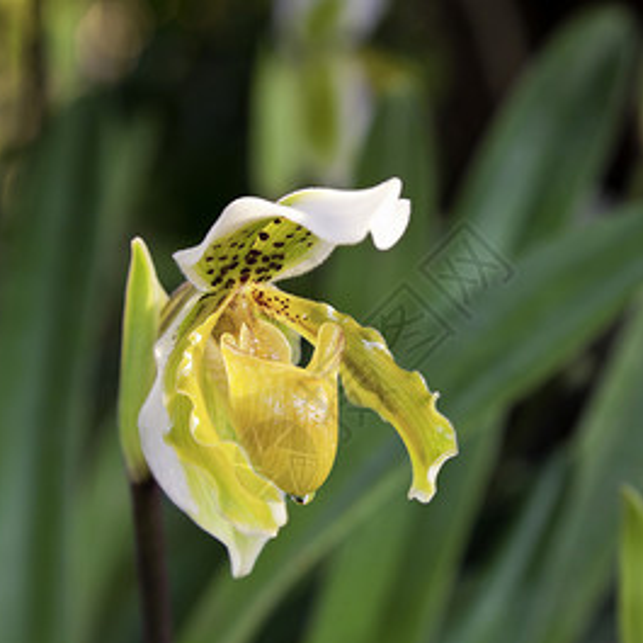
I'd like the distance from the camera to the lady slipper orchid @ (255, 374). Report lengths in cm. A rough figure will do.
~30cm
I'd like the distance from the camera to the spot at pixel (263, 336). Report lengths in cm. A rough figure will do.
~31cm
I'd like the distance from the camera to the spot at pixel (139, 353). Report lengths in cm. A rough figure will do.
~29cm
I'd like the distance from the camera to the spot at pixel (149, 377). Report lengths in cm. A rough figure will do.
~30cm
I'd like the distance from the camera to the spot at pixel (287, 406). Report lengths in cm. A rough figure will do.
~29cm
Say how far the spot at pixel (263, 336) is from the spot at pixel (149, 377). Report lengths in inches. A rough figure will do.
~1in
